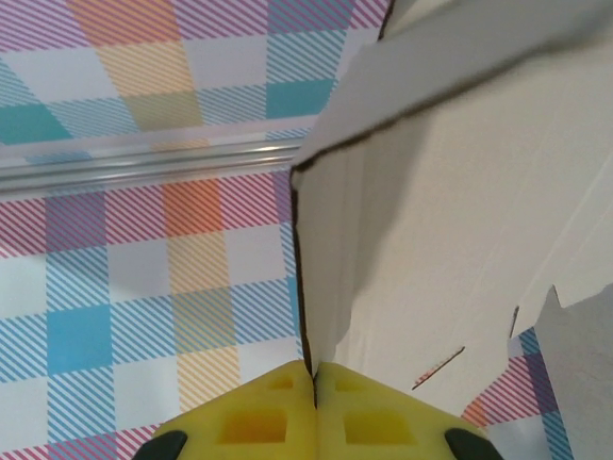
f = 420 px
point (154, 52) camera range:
432 millimeters
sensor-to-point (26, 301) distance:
599 millimeters
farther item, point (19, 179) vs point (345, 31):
Point (19, 179)
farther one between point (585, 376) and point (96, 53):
Point (585, 376)
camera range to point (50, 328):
594 millimeters
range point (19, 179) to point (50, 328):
228 millimeters
